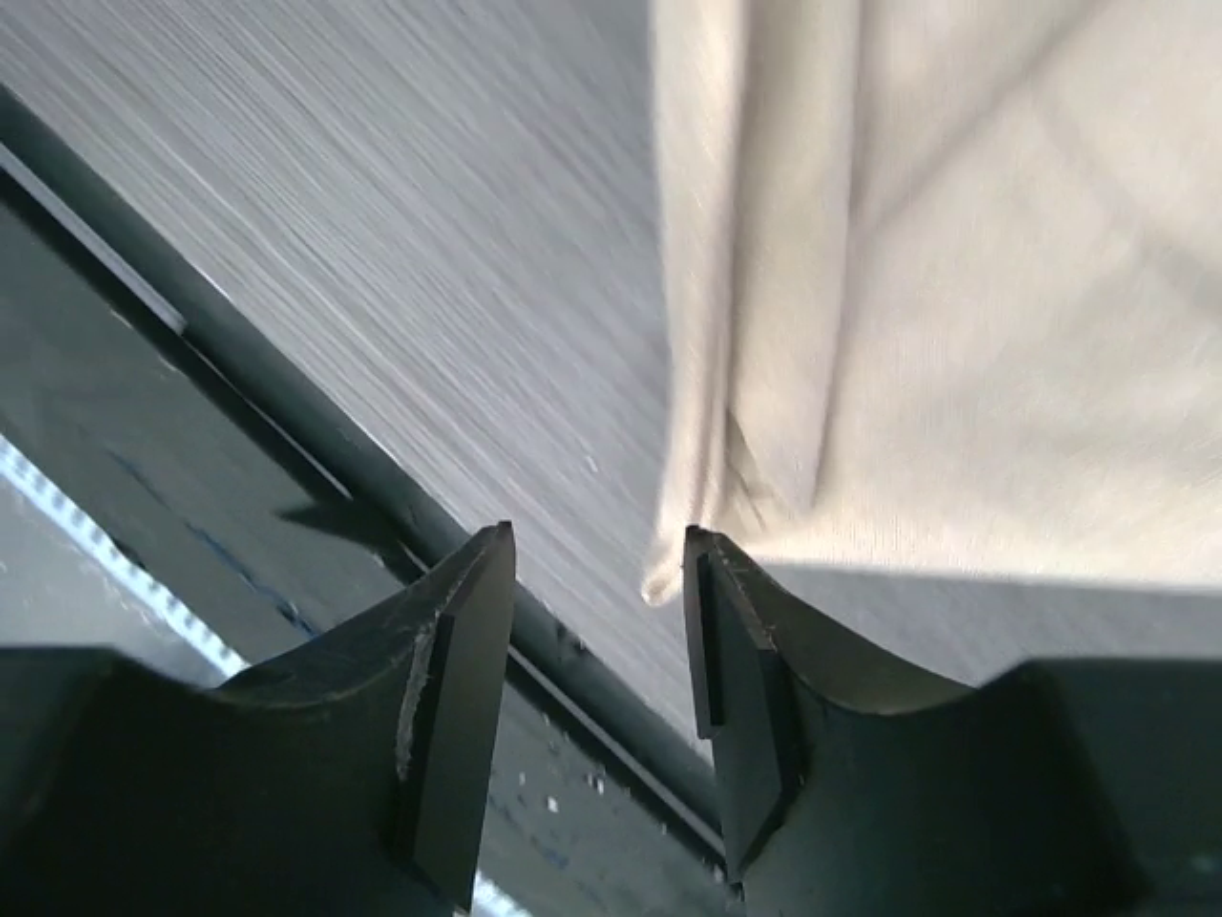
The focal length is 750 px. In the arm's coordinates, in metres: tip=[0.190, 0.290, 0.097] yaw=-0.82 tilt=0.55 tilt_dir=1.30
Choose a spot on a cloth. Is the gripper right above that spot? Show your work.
Cloth: pixel (944, 209)
Going straight down, the gripper lands at: (688, 415)
Error right in the picture ≈ 0.060 m
Error up in the picture ≈ 0.060 m
Picture right, in the arm's axes = (cos(yaw), sin(yaw)) = (cos(-0.82), sin(-0.82)) = (0.682, -0.731)
Picture up, in the arm's axes = (-sin(yaw), cos(yaw)) = (0.731, 0.682)
Move = error right · picture right + error up · picture up = 0.060 · (0.682, -0.731) + 0.060 · (0.731, 0.682) = (0.085, -0.003) m
Target = tip + move = (0.190, 0.290) + (0.085, -0.003) = (0.275, 0.287) m
Length of the move = √(0.085² + (-0.003)²) = 0.085 m
Lined up (within 0.02 m)? 0.085 ≥ 0.02, so no
